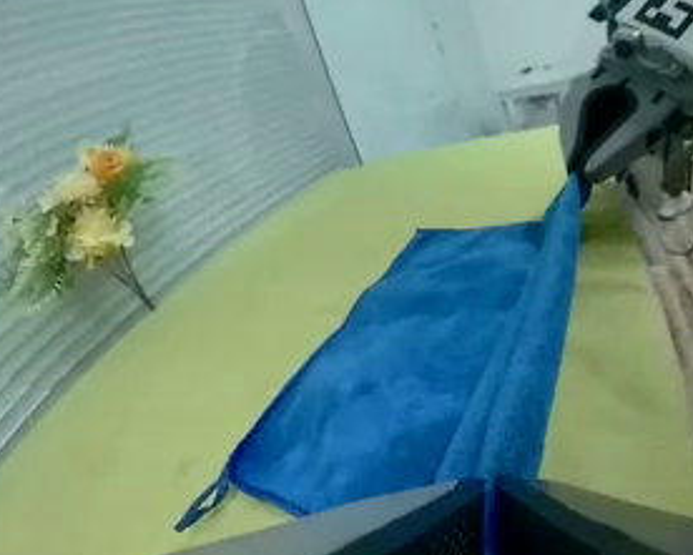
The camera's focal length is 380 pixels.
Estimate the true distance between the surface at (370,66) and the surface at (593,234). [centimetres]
109.0
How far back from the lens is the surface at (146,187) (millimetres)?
502
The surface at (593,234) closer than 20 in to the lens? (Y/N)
Y
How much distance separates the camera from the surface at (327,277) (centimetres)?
39.8
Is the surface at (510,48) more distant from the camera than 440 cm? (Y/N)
N
